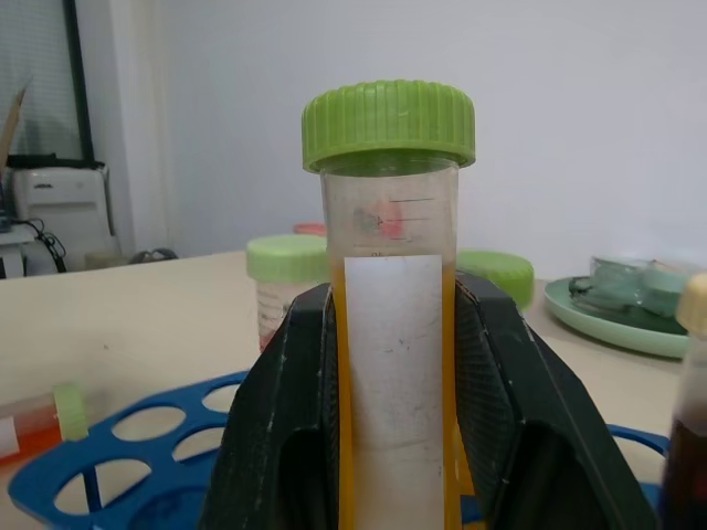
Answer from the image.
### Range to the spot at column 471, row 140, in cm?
approximately 8.2 centimeters

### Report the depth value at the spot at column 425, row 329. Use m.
approximately 0.081 meters

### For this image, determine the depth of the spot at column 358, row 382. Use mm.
approximately 82 millimeters

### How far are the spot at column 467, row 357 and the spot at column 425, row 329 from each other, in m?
approximately 0.009 meters

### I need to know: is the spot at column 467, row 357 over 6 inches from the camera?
no

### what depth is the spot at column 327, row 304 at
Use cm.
approximately 8.3 centimeters

